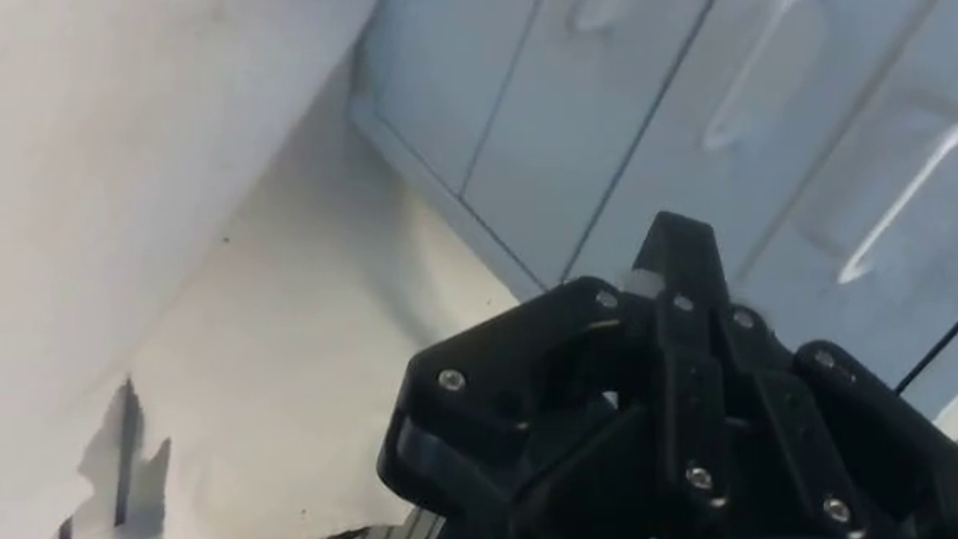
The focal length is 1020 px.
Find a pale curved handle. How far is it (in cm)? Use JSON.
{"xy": [784, 51], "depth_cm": 39.0}
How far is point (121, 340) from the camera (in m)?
0.572
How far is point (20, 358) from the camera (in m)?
0.543
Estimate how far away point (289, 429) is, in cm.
80.3
